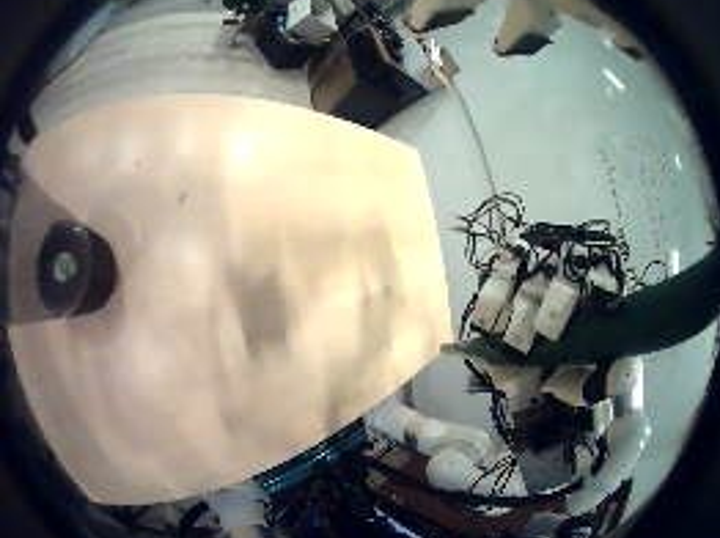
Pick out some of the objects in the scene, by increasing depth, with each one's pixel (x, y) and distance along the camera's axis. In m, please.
- white power adapter: [520, 325], 0.101 m
- white power adapter: [496, 292], 0.139 m

